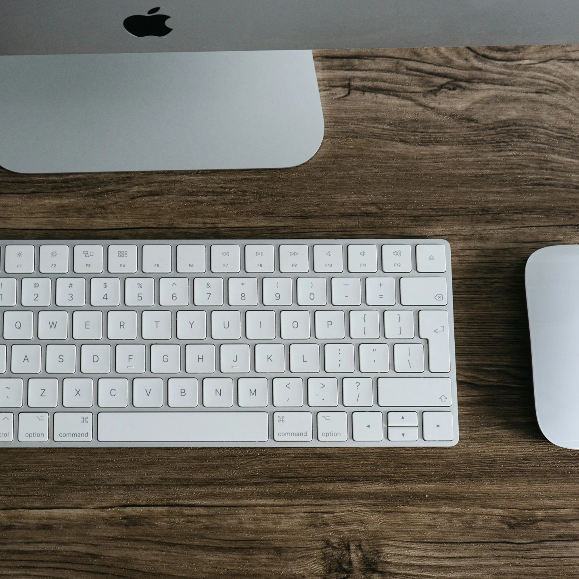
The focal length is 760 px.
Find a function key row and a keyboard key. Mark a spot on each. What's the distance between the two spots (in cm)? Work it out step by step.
Function key row: at (200, 259), depth ~ 42.3 cm
Keyboard key: at (182, 426), depth ~ 41.0 cm
Difference across the image ~ 9.2 cm
Depth difference = 42.3 - 41.0 = 1.3 cm
Straight-line distance = sqrt(difference across the image**2 + depth difference**2) = sqrt(9.2**2 + 1.3**2) = 9.3 cm
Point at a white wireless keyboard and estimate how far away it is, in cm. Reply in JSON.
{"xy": [201, 342], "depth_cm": 41.8}
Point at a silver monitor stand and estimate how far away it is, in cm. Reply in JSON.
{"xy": [153, 110], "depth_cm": 43.0}
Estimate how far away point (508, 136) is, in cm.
44.7
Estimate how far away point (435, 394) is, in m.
0.412
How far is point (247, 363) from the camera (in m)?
0.417
